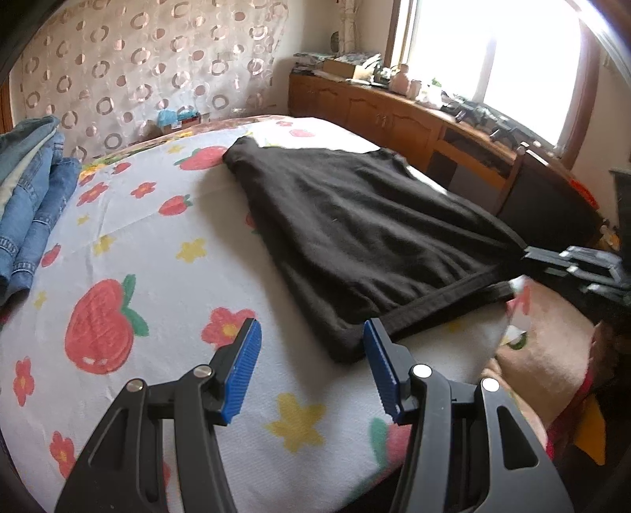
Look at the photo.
If I'm looking through this camera, how far away is the wooden cabinet seen at (394, 117)? Answer in mm. -> 1167
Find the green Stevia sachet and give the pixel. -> no green Stevia sachet in this image
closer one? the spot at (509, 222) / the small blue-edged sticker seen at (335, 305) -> not in this picture
